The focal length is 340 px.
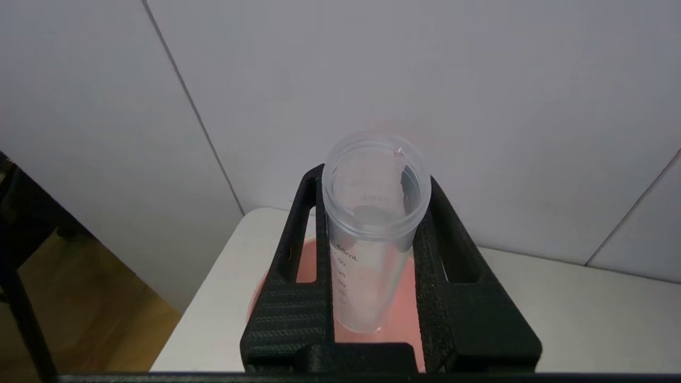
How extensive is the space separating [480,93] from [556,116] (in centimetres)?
5.6

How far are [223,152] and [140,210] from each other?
0.861 ft

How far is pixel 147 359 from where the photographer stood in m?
1.10

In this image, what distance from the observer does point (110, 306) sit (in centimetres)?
125.1

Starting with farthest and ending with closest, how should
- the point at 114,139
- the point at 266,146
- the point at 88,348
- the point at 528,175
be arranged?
1. the point at 88,348
2. the point at 114,139
3. the point at 266,146
4. the point at 528,175

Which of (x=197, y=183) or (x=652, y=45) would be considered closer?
(x=652, y=45)

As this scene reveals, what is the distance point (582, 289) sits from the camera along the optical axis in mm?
330

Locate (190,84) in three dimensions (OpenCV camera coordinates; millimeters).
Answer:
(-134, -96, 313)

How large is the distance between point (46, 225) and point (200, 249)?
59.6 cm

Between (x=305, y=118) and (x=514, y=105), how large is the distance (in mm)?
169

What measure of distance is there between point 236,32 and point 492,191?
25.5cm

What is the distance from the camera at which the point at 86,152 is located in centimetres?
44.9

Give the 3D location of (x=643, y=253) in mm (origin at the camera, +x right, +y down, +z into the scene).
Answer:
(281, 59, 312)

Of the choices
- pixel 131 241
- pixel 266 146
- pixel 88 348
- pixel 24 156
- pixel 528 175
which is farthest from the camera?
pixel 88 348

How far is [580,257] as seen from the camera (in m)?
0.34

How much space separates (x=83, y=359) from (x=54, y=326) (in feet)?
0.71

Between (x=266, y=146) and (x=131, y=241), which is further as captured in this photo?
(x=131, y=241)

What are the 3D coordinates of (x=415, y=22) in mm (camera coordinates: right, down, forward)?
(51, -107, 220)

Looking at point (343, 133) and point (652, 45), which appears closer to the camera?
point (652, 45)

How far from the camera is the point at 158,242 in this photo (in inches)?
24.86

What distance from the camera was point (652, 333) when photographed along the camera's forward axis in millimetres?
298

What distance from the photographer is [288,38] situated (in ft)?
0.83

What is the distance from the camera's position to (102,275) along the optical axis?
1.35 meters
